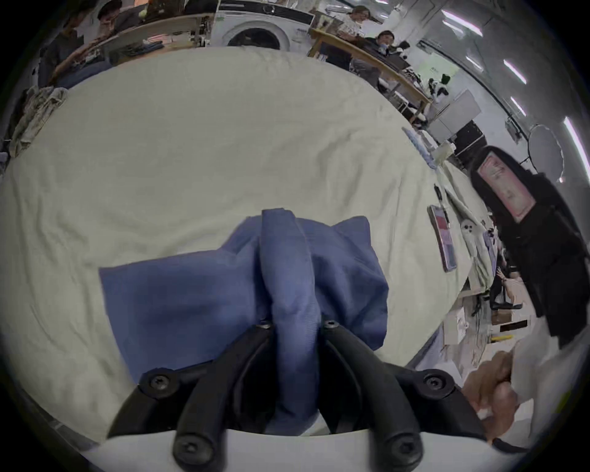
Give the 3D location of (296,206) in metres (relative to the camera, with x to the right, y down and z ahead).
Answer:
(0.001, -0.034, 0.200)

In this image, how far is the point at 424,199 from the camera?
34.3cm

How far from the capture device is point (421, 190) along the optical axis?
355 mm

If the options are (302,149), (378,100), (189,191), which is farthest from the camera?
(378,100)

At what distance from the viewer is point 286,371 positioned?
0.075 metres

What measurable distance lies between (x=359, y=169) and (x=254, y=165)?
0.587 ft

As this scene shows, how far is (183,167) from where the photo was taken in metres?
0.165

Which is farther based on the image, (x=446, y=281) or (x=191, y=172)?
(x=446, y=281)

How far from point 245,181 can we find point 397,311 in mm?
263

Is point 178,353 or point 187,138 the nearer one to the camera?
point 178,353

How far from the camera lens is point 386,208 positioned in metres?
0.266

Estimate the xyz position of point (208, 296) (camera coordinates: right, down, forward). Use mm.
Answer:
(-63, 43, 113)

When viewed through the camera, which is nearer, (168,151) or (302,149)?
(168,151)

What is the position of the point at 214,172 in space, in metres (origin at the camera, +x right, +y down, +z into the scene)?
(-0.092, -0.072, 0.177)

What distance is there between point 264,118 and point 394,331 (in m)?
0.375

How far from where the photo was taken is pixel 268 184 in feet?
0.646

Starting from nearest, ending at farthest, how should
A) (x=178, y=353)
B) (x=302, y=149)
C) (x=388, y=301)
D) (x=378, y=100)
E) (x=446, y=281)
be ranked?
1. (x=178, y=353)
2. (x=388, y=301)
3. (x=302, y=149)
4. (x=446, y=281)
5. (x=378, y=100)

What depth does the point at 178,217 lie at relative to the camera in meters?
0.147

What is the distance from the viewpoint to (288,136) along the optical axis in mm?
241

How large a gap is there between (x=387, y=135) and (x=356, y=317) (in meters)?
0.481

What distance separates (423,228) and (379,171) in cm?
15.0

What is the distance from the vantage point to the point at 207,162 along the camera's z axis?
0.178 metres

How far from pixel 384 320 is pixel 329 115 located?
1.251ft
